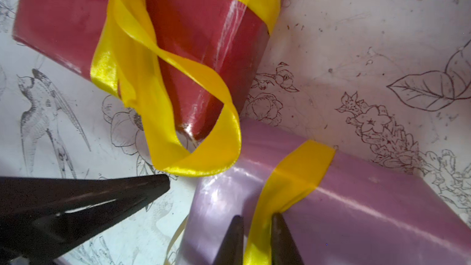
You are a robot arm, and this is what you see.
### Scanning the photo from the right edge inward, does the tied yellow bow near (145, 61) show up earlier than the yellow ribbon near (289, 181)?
No

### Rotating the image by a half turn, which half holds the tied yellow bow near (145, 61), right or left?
Right

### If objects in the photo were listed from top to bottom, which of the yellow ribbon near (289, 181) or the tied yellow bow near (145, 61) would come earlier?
The tied yellow bow

